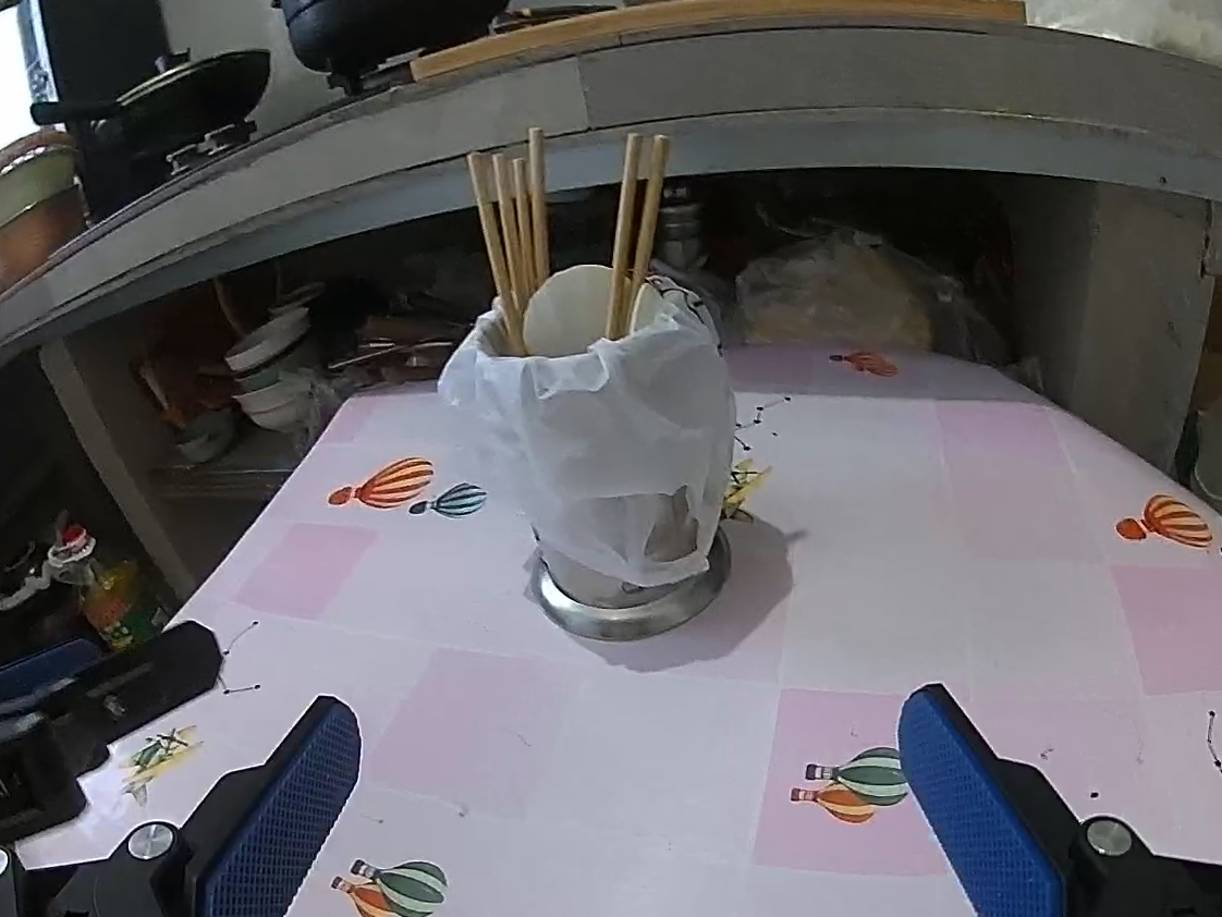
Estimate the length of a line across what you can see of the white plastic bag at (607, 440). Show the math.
Physical span ≈ 12.0 cm
Edges: (483, 465), (734, 416)
Span in pixels = √((734 - 483)² + (465 - 416)²) = 256 px
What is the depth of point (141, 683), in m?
0.118
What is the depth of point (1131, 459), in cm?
40.4
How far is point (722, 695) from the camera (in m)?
0.324
